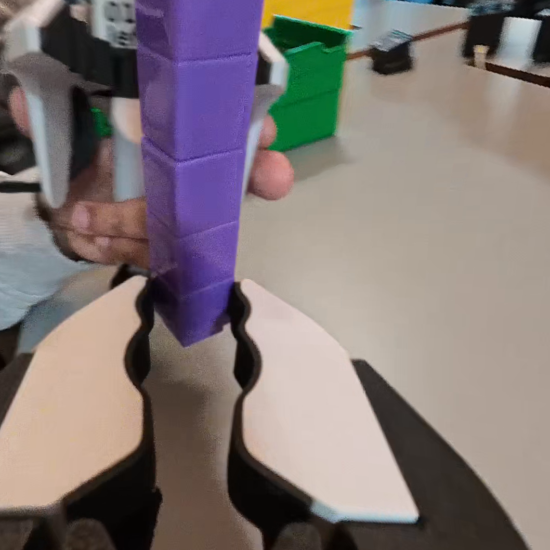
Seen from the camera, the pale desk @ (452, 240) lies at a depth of thirty-four centimetres.
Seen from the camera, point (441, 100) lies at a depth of fifty-seven centimetres.
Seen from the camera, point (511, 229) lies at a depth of thirty-five centimetres.
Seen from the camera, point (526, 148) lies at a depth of forty-four centimetres.
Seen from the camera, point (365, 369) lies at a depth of ten centimetres.
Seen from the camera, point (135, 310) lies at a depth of eleven centimetres.
